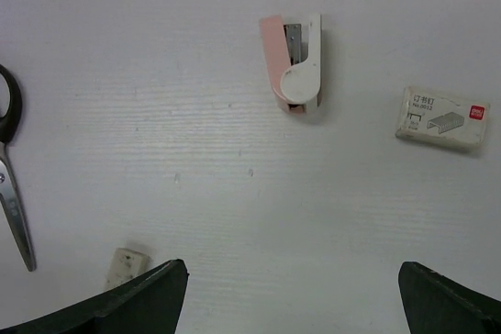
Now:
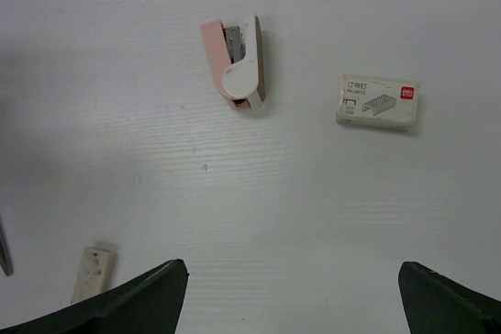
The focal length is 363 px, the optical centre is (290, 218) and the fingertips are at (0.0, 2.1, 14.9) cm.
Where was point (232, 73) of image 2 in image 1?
[292, 76]
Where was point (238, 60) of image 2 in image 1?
[298, 61]
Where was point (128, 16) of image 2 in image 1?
[177, 1]
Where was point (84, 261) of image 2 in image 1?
[116, 264]
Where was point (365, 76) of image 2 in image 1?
[434, 90]
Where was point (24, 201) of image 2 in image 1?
[52, 194]
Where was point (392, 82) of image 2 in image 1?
[462, 99]
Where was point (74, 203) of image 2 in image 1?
[107, 200]
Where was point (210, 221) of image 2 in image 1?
[252, 230]
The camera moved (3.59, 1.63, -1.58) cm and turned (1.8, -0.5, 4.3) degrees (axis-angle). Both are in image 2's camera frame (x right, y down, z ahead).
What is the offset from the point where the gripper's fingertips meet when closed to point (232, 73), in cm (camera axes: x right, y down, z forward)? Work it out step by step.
Same point in image 1: (292, 76)
Lens distortion: small
With the camera's turn undone = (292, 76) rotated by (-1.8, 0.5, -4.3) degrees = (285, 89)
Parallax in x = 285 - 232 = 53 px
Pixels from centre = 285 - 290 = -5 px
Depth = (focal length × move right - pixels from centre × move ahead) / parallax = (363 × 3.59 - (-5) × (-1.58)) / 53 = (1303.17 - 7.9) / 53 = 1295.27 / 53 = 24.4 cm
Right of the camera = (x - centre x) × depth / focal length = (232 - 290) × 24.4 / 363 = -3.9 cm
Down from the camera = (y - centre y) × depth / focal length = (73 - 218) × 24.4 / 363 = -9.7 cm
Offset = (right, down, depth) - fingertips = (-3.9, -9.7, 24.4) - (0.0, 2.1, 14.9) = (-3.9, -11.8, 9.5) cm
Is that point where the fingertips would close? no
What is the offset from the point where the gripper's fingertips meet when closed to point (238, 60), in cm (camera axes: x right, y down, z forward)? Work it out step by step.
Same point in image 1: (298, 61)
Lens distortion: small
With the camera's turn undone = (298, 61) rotated by (-1.8, 0.5, -4.3) degrees = (290, 74)
Parallax in x = 290 - 238 = 52 px
Pixels from centre = 290 - 290 = 0 px
Depth = (focal length × move right - pixels from centre × move ahead) / parallax = (363 × 3.59 - 0 × (-1.58)) / 52 = (1303.17 - 0) / 52 = 1303.17 / 52 = 25.1 cm
Right of the camera = (x - centre x) × depth / focal length = (238 - 290) × 25.1 / 363 = -3.6 cm
Down from the camera = (y - centre y) × depth / focal length = (60 - 218) × 25.1 / 363 = -10.9 cm
Offset = (right, down, depth) - fingertips = (-3.6, -10.9, 25.1) - (0.0, 2.1, 14.9) = (-3.6, -13.0, 10.2) cm
Is that point where the fingertips would close? no
